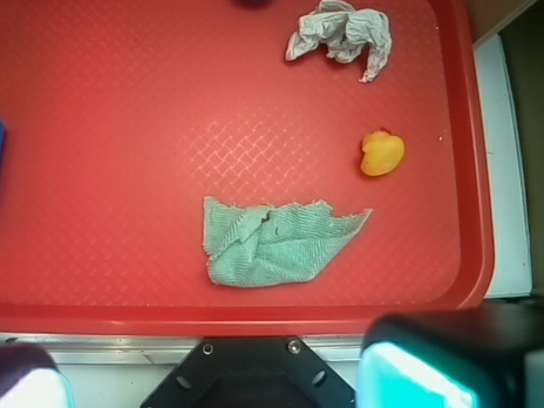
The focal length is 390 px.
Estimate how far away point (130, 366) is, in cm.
27.6
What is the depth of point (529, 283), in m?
0.295
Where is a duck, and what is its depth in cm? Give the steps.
Pixel: (381, 153)
Endpoints: (380, 176), (384, 132)
Apparent size = √((384 − 380)² + (176 − 132)²) = 44 px
Actual size ≈ 3.2 cm
Depth = focal length × actual size / apparent size = 390 × 3.2 / 44 = 28.4 cm
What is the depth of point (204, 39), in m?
0.299
